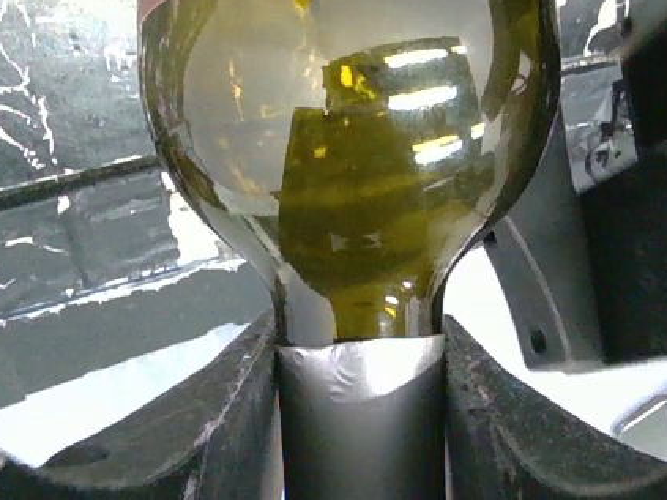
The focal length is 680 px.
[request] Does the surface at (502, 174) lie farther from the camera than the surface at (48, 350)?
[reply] No
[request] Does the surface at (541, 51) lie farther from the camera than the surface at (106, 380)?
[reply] No
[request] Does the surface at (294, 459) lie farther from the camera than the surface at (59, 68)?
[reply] No
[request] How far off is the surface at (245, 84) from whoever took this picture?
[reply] 9.4 centimetres
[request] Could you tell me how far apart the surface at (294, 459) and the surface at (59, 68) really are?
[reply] 25.0 centimetres
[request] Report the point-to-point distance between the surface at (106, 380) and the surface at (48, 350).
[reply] 4.3 centimetres
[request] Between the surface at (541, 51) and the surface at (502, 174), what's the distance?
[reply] 2.0 centimetres
